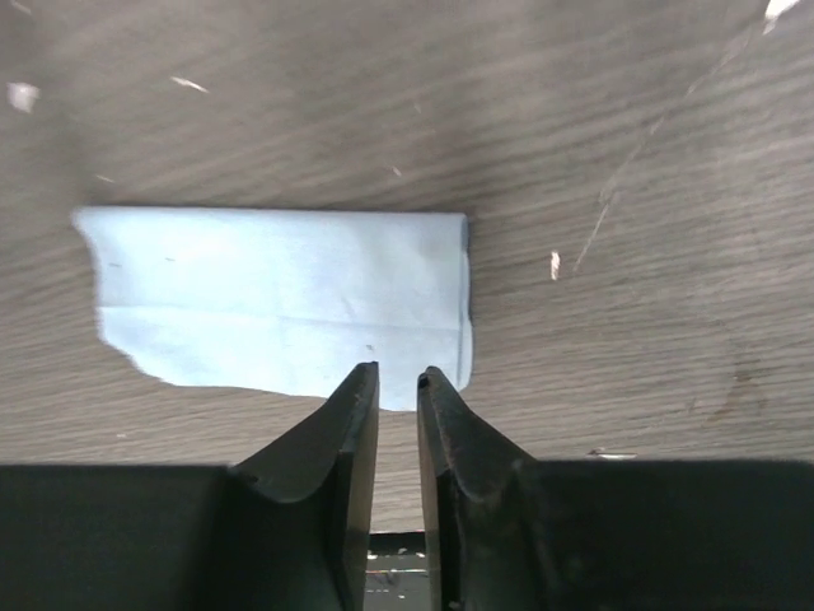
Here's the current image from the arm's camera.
What is the separation between the fingertips and the light blue cloth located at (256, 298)?
Answer: Approx. 68 mm
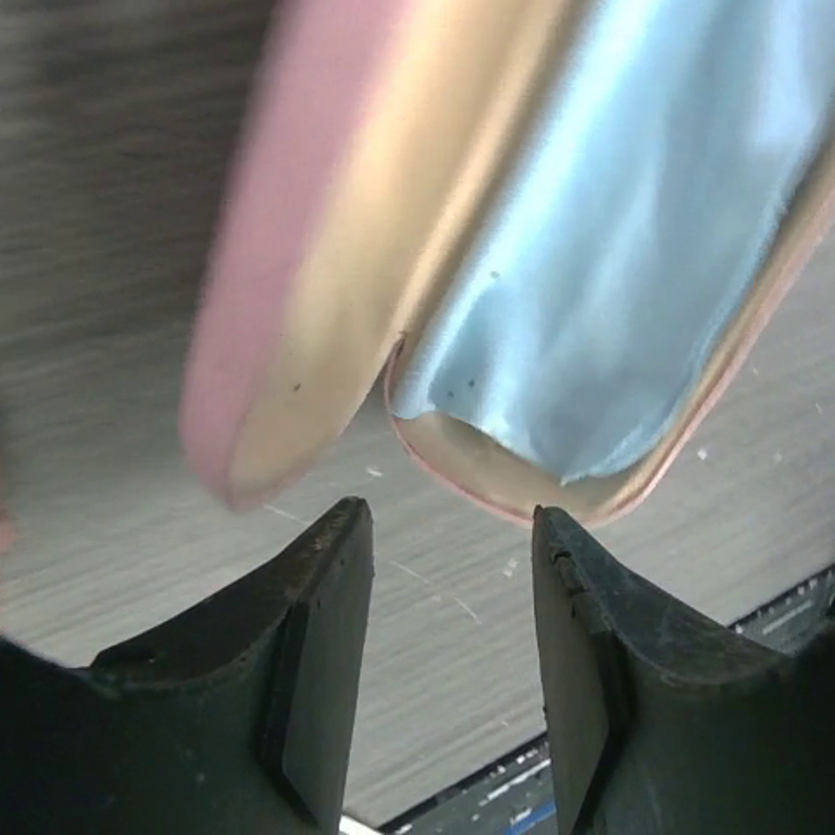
What is the separation between the fingertips and the light blue cloth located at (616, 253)?
Answer: Approx. 64 mm
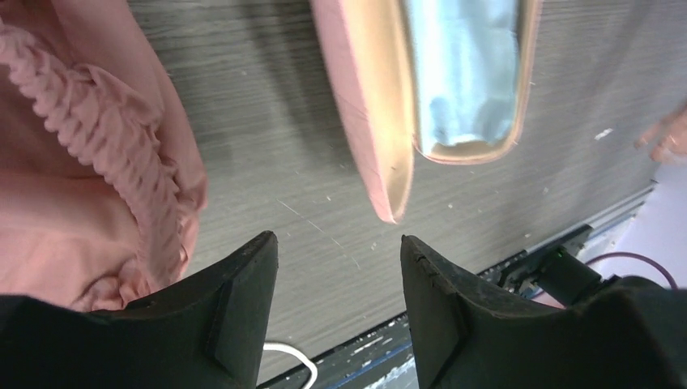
What is the separation between the fingertips and the garment located at (117, 154)?
Answer: Approx. 86 mm
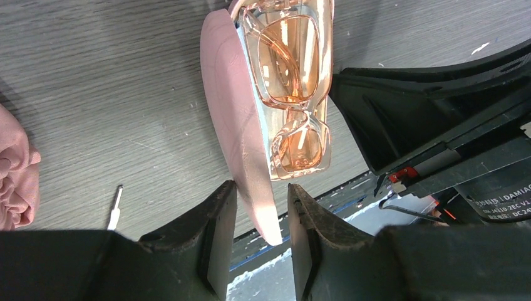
What is the separation between the fingertips and the garment located at (19, 155)?
Answer: Approx. 113 mm
